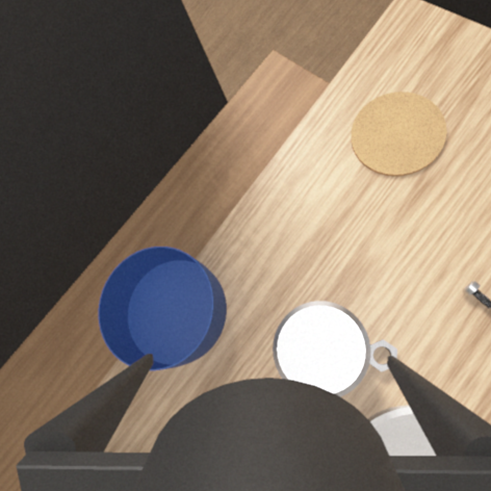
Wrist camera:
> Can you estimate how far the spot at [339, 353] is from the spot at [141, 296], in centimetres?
25.5 centimeters
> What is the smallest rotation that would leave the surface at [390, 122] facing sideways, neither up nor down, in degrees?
90 deg
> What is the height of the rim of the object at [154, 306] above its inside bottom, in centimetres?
4.7 centimeters
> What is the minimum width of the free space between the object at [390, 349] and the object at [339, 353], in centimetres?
0.6 centimeters
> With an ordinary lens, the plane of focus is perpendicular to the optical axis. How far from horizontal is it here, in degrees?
22 deg
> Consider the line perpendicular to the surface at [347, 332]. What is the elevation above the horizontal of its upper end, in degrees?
90 deg
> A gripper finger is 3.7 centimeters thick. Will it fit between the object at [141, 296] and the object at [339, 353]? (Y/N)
Y
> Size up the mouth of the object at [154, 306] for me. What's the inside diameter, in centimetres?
11.9 centimeters
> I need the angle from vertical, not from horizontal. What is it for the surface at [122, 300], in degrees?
4 deg
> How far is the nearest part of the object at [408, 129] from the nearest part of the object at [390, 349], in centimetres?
17.1 centimeters
